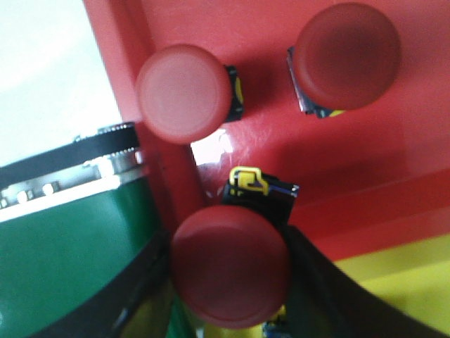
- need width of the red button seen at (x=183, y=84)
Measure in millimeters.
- About 37 mm.
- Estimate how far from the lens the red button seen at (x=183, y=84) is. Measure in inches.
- About 5.2 in.
